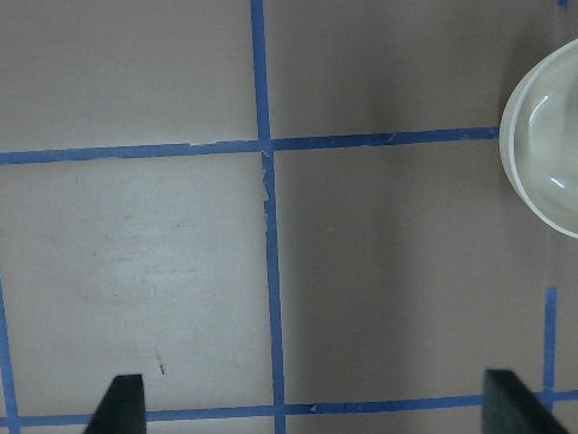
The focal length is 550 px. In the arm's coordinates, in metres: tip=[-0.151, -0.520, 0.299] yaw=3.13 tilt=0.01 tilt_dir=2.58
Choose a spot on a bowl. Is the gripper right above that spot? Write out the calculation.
Bowl: pixel (551, 155)
Where the gripper would land: (282, 210)
Offset right in the image ≈ 0.225 m
Offset up in the image ≈ 0.043 m
Image right, in the arm's axes = (cos(yaw), sin(yaw)) = (cos(3.13), sin(3.13)) = (-1.000, 0.012)
Image up, in the arm's axes = (-sin(yaw), cos(yaw)) = (-0.012, -1.000)
Move = offset right · image right + offset up · image up = 0.225 · (-1.000, 0.012) + 0.043 · (-0.012, -1.000) = (-0.226, -0.040) m
Goal = tip + move = (-0.151, -0.520) + (-0.226, -0.040) = (-0.377, -0.560) m
Distance to move = √((-0.226)² + (-0.040)²) = 0.230 m
Lined up (within 0.02 m)? 0.230 ≥ 0.02, so no
